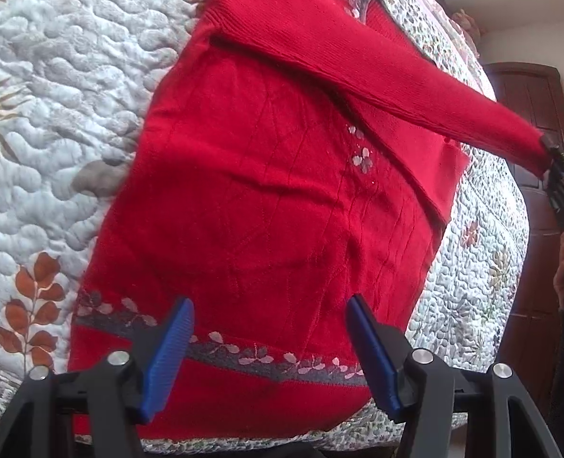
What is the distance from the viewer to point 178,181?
19.5 cm

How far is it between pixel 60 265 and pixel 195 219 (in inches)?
4.30

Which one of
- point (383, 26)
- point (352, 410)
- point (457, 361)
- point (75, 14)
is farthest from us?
point (457, 361)

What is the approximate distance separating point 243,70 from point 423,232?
0.32 m

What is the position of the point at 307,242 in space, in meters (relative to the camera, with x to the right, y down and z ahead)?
(0.023, 0.012, 0.264)

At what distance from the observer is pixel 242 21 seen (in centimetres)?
20.1

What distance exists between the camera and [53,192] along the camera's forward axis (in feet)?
0.51

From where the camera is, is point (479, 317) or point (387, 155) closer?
point (387, 155)

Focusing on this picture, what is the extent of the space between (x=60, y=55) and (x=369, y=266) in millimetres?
354

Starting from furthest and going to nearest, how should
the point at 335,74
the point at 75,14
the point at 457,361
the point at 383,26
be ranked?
the point at 457,361, the point at 383,26, the point at 335,74, the point at 75,14

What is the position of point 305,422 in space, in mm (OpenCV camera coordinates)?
(32, 246, 312)

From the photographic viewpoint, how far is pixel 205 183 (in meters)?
0.21

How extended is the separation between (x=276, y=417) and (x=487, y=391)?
282mm

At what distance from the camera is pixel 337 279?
0.29 m

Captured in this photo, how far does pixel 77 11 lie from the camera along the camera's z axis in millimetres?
136

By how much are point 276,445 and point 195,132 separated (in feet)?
1.31

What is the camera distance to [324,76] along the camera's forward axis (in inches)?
9.92

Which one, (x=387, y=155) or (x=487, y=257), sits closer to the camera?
(x=387, y=155)

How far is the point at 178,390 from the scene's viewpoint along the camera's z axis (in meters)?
0.22

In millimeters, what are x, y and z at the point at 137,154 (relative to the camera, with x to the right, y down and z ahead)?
(-97, -50, 175)

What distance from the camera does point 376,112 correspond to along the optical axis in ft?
1.00

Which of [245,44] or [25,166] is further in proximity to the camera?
[245,44]

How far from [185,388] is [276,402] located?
0.337ft
